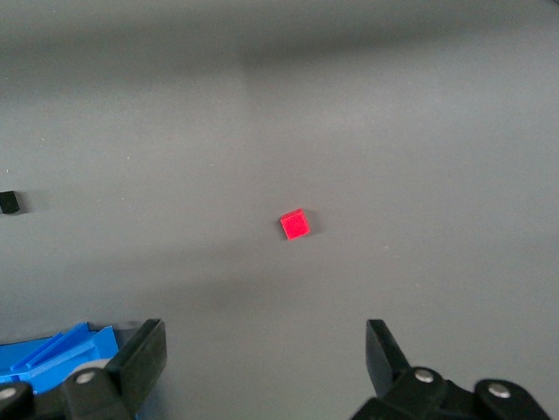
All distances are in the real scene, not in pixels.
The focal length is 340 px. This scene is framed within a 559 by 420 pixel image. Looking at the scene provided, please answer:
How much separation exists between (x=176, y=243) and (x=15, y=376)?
0.963 feet

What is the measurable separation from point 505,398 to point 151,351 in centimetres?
12.1

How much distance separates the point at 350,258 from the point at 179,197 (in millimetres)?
308

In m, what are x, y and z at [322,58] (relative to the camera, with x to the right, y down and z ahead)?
(0.065, -0.233, 0.526)

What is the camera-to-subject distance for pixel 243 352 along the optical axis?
62.8 cm

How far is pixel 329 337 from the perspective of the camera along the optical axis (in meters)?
0.612

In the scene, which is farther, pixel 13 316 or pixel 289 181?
pixel 13 316

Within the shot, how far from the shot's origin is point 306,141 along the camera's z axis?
0.551 metres

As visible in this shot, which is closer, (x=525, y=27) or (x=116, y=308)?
(x=525, y=27)

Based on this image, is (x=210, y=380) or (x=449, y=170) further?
(x=210, y=380)

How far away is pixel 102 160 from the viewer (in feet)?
1.889

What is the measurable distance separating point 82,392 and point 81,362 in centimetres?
56.9

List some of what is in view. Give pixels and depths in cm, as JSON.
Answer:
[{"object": "table", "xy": [266, 355], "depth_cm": 62.6}]

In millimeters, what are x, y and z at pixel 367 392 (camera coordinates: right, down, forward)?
(162, 337, 628)

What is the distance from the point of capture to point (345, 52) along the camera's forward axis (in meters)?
0.522

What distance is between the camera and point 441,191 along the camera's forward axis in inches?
21.75

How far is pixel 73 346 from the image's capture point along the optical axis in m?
0.578

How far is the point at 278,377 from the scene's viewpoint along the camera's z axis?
633mm
